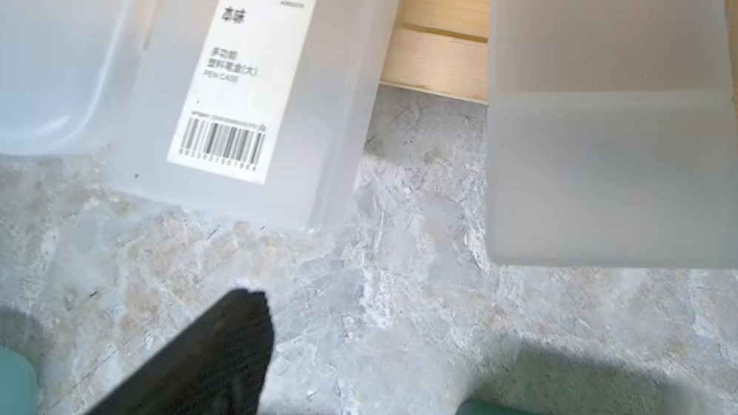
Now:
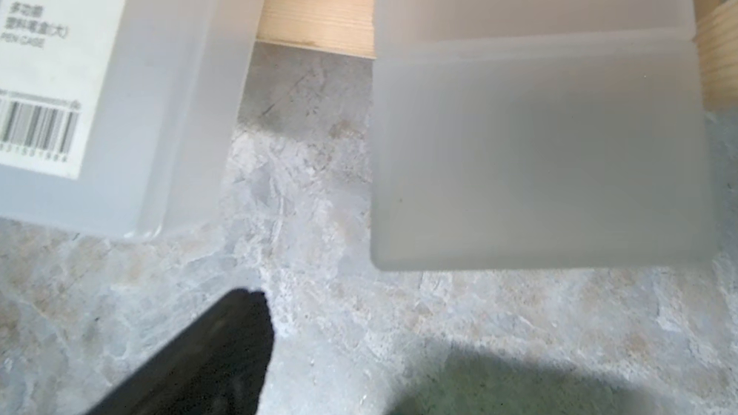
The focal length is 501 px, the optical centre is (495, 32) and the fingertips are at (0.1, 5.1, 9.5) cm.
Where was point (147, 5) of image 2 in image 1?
[315, 54]
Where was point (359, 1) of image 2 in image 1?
[459, 54]
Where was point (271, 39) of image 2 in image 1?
[390, 82]
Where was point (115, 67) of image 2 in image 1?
[294, 100]
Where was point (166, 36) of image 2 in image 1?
[328, 78]
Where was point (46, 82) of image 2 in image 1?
[239, 109]
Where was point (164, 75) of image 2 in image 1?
[330, 108]
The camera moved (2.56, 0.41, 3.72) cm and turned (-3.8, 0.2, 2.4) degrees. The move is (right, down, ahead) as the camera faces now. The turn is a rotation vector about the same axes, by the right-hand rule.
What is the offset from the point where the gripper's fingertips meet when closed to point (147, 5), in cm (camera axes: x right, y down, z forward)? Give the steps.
Same point in image 1: (315, 54)
Lens distortion: small
Corrected for the turn = (315, 54) rotated by (3.8, -0.2, -2.4) degrees = (314, 28)
Disparity in x = 314 - 147 = 167 px
Pixels from centre = 314 - 495 = -181 px
Depth = (focal length * move right - pixels from centre * move ahead) / disparity = (501 * 2.56 - (-181) * 3.72) / 167 = (1282.56 - (-673.32)) / 167 = 1955.88 / 167 = 11.7 cm
Right of the camera = (x - centre x) * depth / focal length = (147 - 495) * 11.7 / 501 = -8.1 cm
Down from the camera = (y - centre y) * depth / focal length = (5 - 32) * 11.7 / 501 = -0.6 cm
Offset = (right, down, depth) - fingertips = (-8.1, -0.6, 11.7) - (0.1, 5.1, 9.5) = (-8.2, -5.7, 2.2) cm
If I closed now, would that point be between the fingertips? no
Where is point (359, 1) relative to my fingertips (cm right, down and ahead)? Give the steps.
Same point in image 1: (459, 54)
Lens distortion: small
Corrected for the turn = (459, 54) rotated by (3.8, -0.2, -2.4) degrees = (458, 22)
Disparity in x = 458 - 359 = 99 px
Pixels from centre = 458 - 495 = -37 px
Depth = (focal length * move right - pixels from centre * move ahead) / disparity = (501 * 2.56 - (-37) * 3.72) / 99 = (1282.56 - (-137.64)) / 99 = 1420.2 / 99 = 14.3 cm
Right of the camera = (x - centre x) * depth / focal length = (359 - 495) * 14.3 / 501 = -3.9 cm
Down from the camera = (y - centre y) * depth / focal length = (1 - 32) * 14.3 / 501 = -0.9 cm
Offset = (right, down, depth) - fingertips = (-3.9, -0.9, 14.3) - (0.1, 5.1, 9.5) = (-4.0, -6.0, 4.8) cm
If I closed now, would that point be between the fingertips? no
